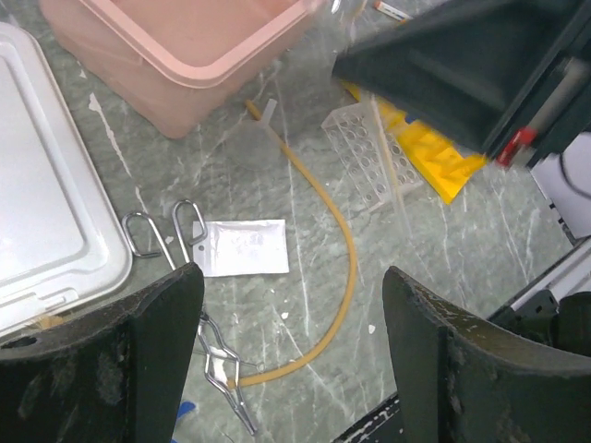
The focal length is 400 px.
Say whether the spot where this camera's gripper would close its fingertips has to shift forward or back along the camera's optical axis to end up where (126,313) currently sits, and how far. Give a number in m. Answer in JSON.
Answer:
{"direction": "back", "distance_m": 0.056}

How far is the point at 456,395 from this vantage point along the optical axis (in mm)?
74

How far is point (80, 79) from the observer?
422 millimetres

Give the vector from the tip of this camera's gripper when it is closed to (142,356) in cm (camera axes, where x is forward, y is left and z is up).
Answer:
(-5.4, 3.5, -1.4)

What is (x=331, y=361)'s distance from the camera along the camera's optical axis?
42.5 centimetres

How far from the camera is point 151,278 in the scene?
0.386 meters

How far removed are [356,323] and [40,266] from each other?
1.037ft

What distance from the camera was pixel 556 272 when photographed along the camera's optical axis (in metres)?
0.608

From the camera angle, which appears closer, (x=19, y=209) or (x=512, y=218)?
(x=19, y=209)

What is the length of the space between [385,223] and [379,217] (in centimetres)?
1.1

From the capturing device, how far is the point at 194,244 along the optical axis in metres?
0.410

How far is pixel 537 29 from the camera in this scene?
0.143 meters

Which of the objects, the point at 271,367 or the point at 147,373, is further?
the point at 271,367

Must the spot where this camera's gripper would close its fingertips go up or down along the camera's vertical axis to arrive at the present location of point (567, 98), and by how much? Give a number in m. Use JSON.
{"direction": "up", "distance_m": 0.065}

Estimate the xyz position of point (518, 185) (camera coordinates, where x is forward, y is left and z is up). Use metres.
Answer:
(0.645, -0.370, 0.060)

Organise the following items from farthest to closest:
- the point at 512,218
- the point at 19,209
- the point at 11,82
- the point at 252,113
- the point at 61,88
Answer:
the point at 512,218, the point at 252,113, the point at 61,88, the point at 11,82, the point at 19,209

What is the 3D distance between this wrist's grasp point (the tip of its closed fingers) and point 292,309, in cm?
28.8

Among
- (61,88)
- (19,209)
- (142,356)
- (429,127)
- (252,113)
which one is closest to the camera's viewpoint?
(142,356)

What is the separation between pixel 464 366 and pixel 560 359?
0.050 ft

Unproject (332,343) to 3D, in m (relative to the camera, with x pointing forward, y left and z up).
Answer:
(0.432, -0.041, -0.133)

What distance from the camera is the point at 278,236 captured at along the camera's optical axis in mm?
429

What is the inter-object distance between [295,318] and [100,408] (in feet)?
1.176

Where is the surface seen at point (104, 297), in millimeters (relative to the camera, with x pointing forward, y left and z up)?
(365, 172, -69)

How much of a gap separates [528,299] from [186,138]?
0.514 m

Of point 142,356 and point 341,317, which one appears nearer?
point 142,356

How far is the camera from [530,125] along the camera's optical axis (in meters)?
0.158

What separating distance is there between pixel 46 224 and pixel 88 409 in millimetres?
335
